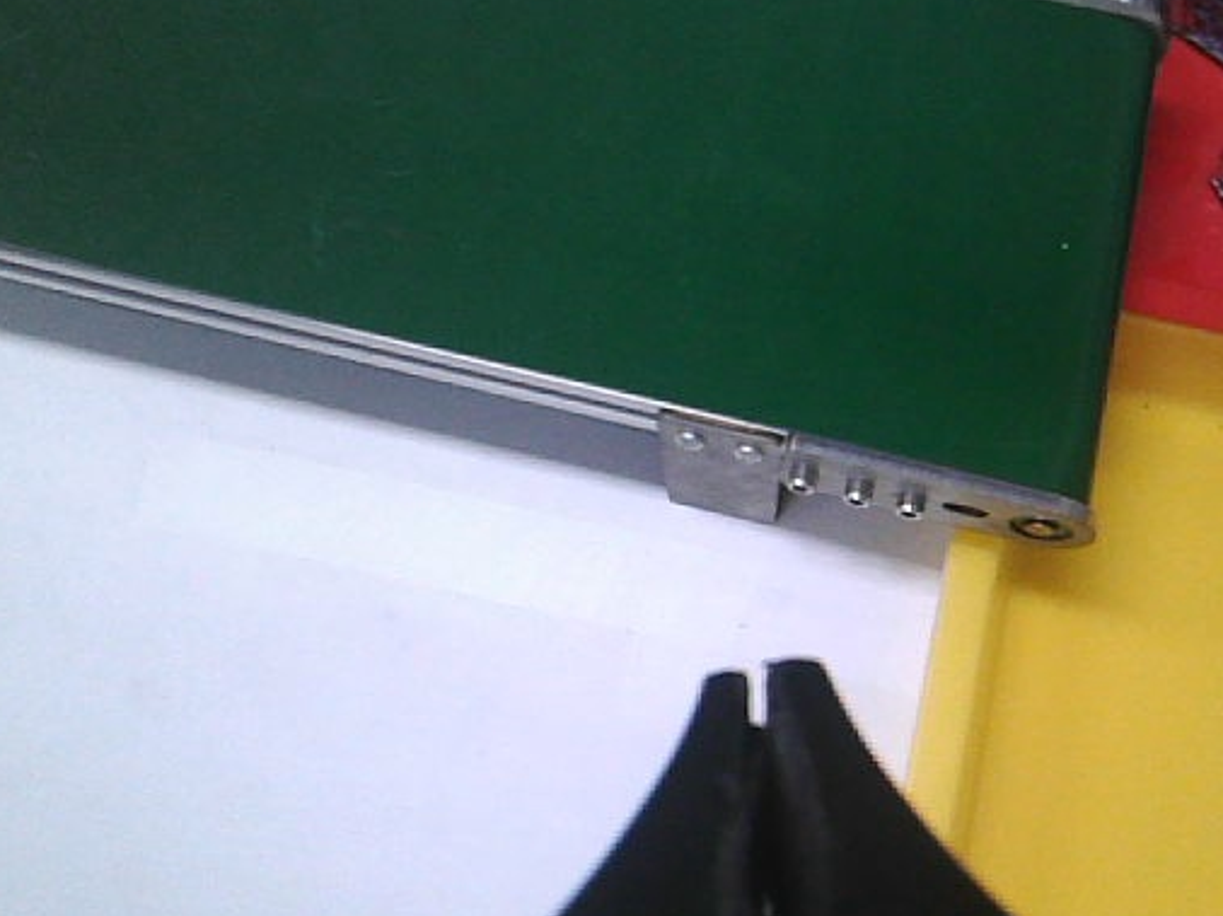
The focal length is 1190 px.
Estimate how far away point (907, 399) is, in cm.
30.1
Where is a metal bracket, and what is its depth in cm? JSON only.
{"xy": [721, 465], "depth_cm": 31.9}
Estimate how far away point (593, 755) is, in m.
0.336
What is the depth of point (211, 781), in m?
0.331
